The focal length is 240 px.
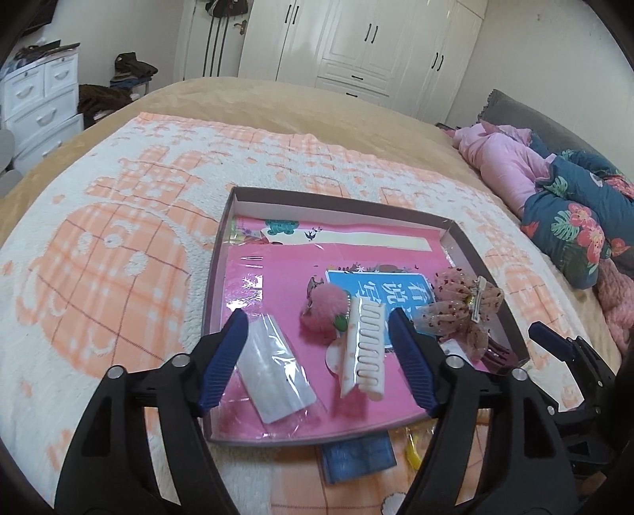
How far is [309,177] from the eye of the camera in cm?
36.4

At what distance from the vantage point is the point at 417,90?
2082 mm

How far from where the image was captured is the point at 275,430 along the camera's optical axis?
125 mm

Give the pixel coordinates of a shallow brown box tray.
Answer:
(222,246)

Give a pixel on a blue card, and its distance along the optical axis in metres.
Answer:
(359,456), 0.106 metres

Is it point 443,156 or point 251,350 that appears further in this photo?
point 443,156

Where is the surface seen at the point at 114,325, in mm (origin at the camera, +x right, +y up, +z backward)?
(-159, -58, -137)

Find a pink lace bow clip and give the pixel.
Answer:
(468, 307)

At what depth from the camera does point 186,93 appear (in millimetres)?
682

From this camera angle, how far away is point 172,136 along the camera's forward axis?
0.376 metres

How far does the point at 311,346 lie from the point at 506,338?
8.94 inches

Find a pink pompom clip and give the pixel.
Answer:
(323, 315)

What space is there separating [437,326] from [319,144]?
0.392 meters

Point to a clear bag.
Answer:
(274, 376)

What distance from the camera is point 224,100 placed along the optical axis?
0.653 m

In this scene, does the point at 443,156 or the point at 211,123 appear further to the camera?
the point at 443,156

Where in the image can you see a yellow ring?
(414, 456)

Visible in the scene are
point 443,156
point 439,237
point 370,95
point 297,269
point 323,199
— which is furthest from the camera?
point 370,95

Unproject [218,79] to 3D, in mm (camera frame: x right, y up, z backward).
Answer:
(-559, 982, -1048)

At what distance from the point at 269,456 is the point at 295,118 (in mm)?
703

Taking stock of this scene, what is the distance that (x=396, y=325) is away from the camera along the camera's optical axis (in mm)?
102

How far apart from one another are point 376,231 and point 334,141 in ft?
1.077

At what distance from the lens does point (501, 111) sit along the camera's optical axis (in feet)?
4.278
